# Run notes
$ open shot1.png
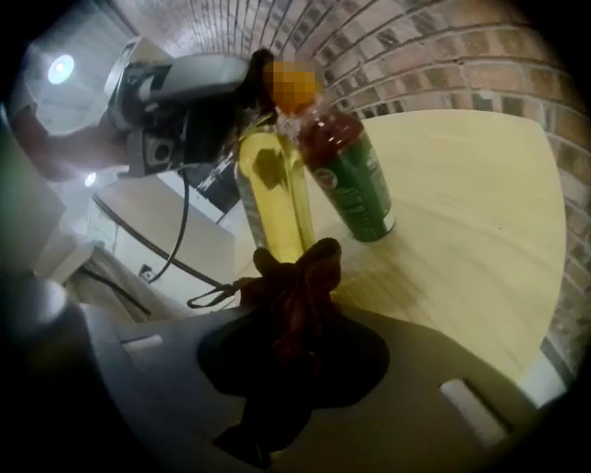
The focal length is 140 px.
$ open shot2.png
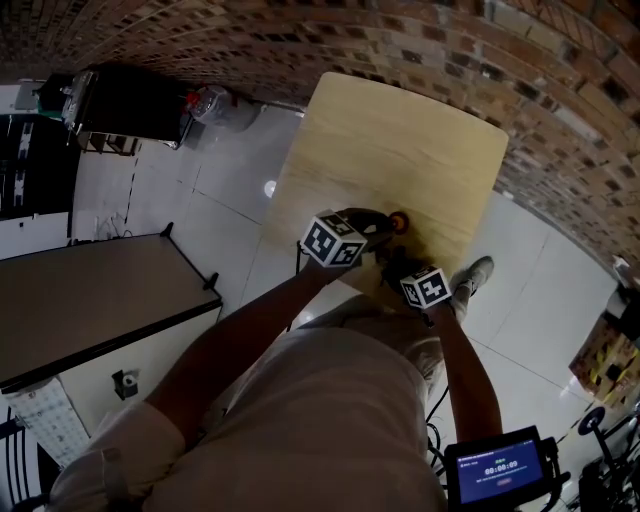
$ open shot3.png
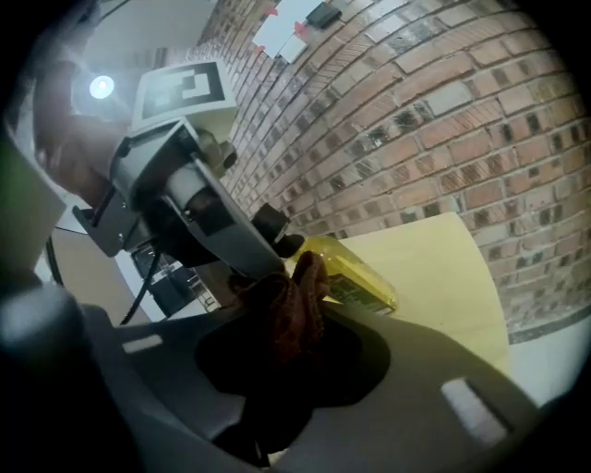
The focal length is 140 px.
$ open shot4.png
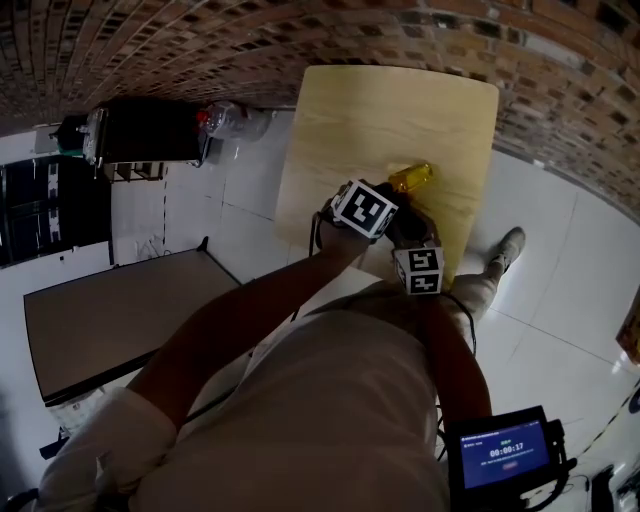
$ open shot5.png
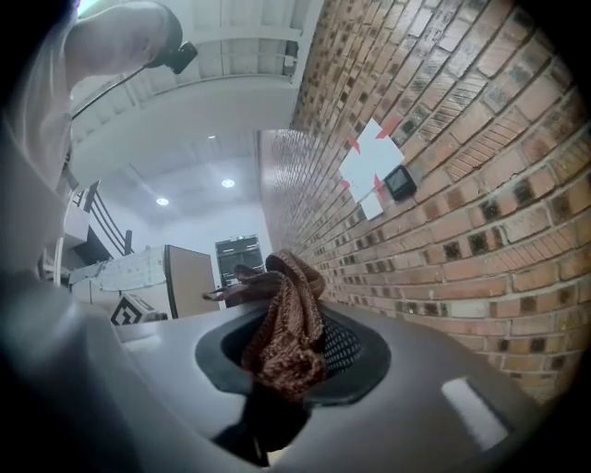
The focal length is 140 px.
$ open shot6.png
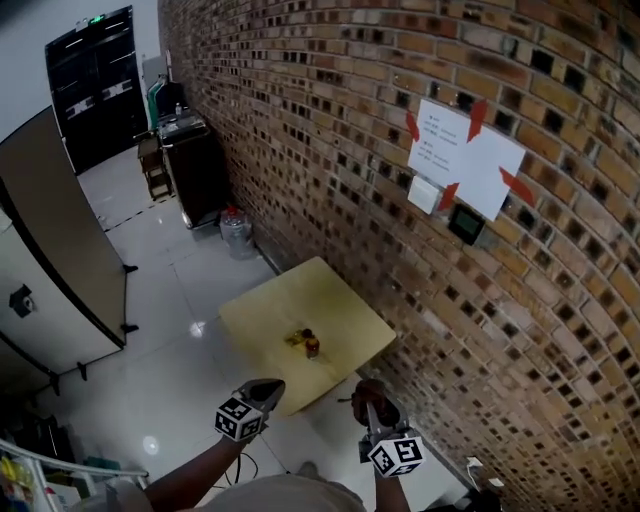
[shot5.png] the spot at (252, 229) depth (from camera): 5988 mm
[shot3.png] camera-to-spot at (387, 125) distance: 266 mm
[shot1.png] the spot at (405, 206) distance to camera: 134 mm
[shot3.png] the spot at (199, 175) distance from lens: 67 mm
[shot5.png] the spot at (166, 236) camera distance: 5144 mm
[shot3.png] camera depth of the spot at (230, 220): 76 mm
